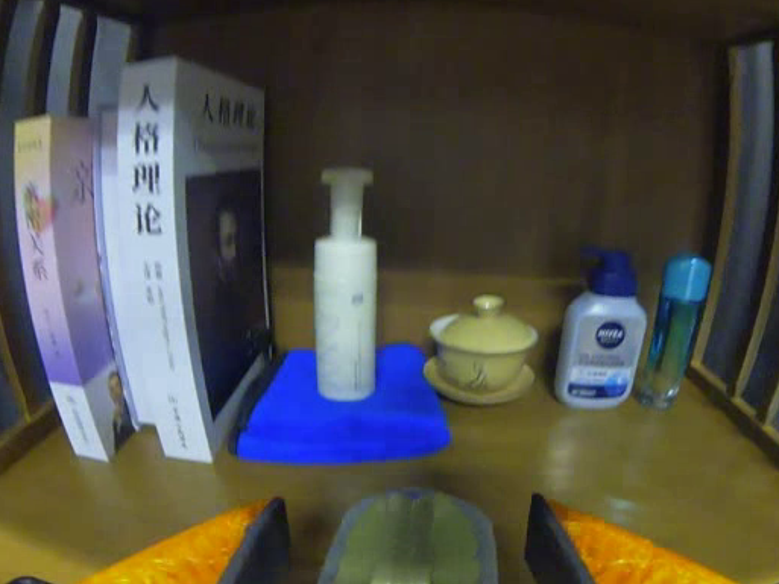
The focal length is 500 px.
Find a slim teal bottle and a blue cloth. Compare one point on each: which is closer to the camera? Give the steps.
Slim teal bottle: at (684, 287), depth ≈ 32.6 cm
Blue cloth: at (305, 427), depth ≈ 29.5 cm
Compare the depths: 29.5 < 32.6
Closer: blue cloth
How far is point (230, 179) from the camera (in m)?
0.302
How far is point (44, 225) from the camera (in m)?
0.206
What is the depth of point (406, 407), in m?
0.320
